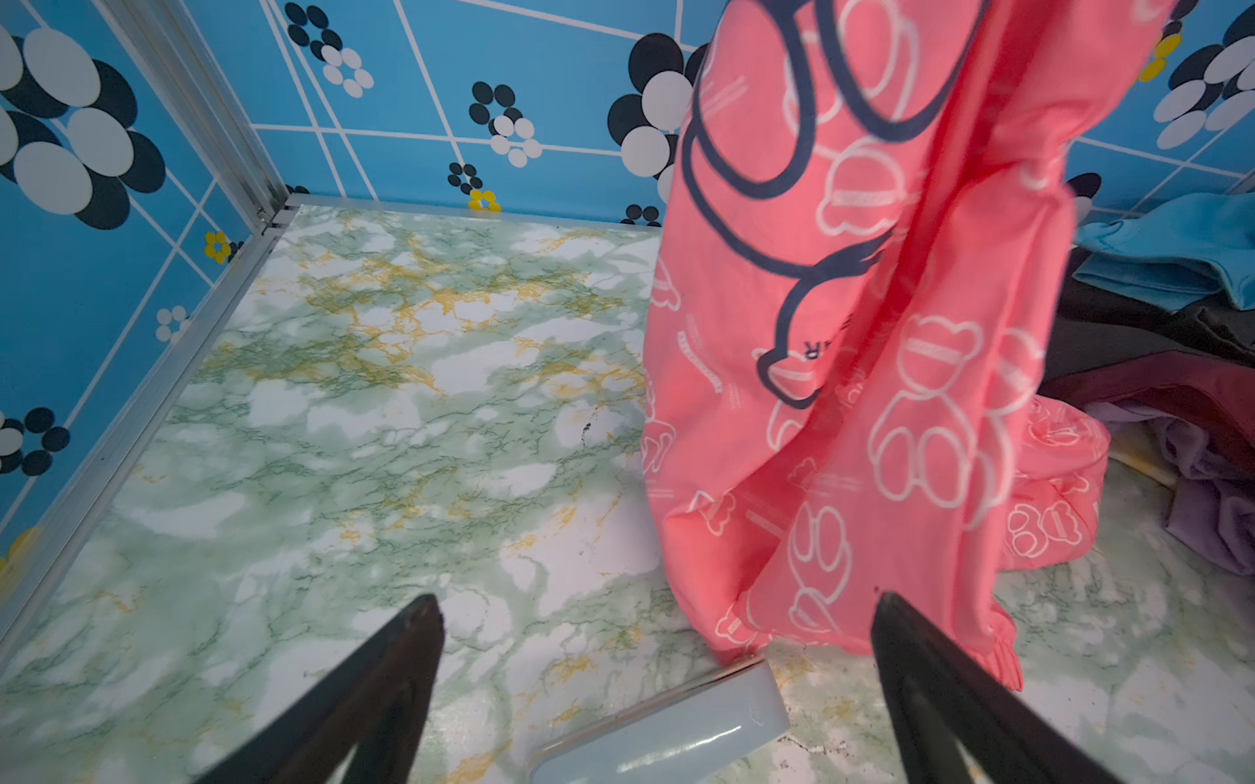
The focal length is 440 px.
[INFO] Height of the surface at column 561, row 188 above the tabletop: 0.7 in
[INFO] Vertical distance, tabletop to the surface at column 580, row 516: 0.0 in
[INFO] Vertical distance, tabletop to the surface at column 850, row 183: 10.7 in
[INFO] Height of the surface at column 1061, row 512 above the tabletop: 2.1 in
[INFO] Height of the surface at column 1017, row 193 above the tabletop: 11.0 in
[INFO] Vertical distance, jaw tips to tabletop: 9.3 in
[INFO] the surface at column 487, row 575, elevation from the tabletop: 0.0 in
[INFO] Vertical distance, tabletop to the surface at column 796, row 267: 9.7 in
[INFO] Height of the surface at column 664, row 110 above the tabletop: 4.5 in
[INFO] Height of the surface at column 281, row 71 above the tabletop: 4.2 in
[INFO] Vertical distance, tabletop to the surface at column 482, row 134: 2.7 in
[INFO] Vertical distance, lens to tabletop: 13.4 in
